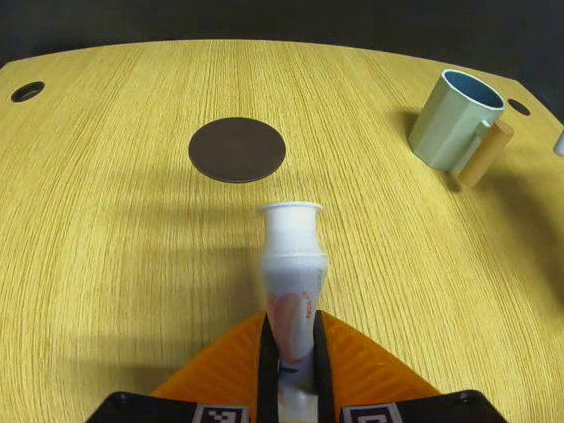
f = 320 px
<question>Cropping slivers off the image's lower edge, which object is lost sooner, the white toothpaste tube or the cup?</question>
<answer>The white toothpaste tube</answer>
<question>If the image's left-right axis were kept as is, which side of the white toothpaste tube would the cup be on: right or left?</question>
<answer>Right</answer>
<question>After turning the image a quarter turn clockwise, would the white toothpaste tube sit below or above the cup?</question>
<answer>Above</answer>
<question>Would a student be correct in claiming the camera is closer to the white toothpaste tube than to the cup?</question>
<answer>Yes</answer>
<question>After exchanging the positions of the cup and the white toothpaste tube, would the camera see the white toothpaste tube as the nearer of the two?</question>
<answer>No</answer>
